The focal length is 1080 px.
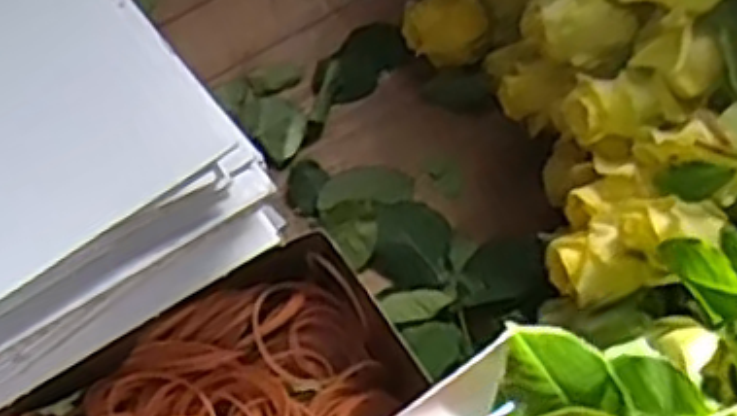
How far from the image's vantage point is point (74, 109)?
1.385 feet

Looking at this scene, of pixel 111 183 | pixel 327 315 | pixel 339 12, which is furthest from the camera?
pixel 339 12

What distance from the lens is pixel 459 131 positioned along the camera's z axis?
0.660 metres

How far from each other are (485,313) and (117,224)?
247 mm

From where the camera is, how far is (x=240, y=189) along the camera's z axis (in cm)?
42.4

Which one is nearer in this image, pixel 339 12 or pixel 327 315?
pixel 327 315

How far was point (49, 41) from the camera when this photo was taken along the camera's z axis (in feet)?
1.424

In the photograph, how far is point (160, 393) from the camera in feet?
1.662

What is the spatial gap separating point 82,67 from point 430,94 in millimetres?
286

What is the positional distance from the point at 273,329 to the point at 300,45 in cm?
21.9

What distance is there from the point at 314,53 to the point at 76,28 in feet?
0.829

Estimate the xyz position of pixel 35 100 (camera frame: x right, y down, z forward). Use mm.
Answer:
(-132, -44, 423)

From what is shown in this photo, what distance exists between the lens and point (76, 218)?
15.77 inches

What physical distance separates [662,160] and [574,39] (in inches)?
2.95

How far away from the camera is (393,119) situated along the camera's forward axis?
0.666 m

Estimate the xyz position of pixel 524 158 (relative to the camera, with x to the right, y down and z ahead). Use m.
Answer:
(0.085, -0.027, 0.640)

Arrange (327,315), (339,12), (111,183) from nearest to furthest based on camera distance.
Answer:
(111,183), (327,315), (339,12)

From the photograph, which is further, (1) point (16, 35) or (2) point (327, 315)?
(2) point (327, 315)

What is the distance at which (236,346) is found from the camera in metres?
0.513

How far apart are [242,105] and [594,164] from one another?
0.209 metres

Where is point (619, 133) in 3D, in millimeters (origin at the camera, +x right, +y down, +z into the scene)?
(115, -34, 543)

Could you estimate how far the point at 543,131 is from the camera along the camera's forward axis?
2.071 ft
